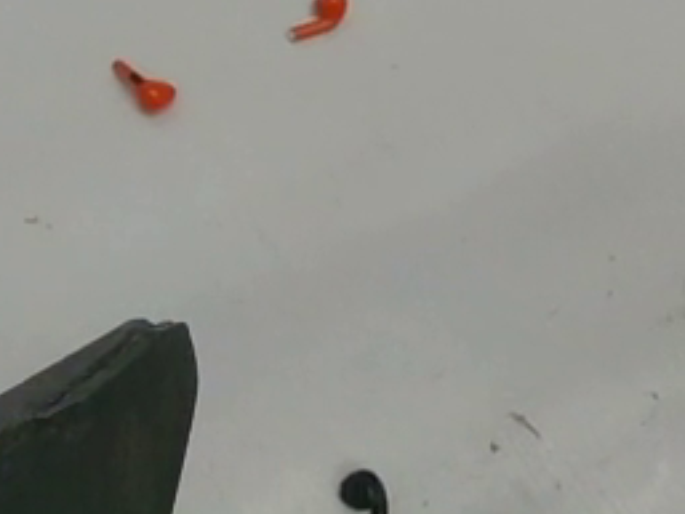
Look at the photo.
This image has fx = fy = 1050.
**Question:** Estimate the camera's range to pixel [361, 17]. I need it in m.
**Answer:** 0.489 m

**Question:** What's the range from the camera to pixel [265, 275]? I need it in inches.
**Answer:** 17.2 in

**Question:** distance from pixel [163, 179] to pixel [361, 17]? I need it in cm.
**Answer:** 12.2 cm

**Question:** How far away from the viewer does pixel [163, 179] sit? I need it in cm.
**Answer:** 45.1 cm

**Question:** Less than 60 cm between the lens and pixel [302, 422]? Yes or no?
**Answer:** yes

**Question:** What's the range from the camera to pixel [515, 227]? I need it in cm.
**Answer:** 45.3 cm

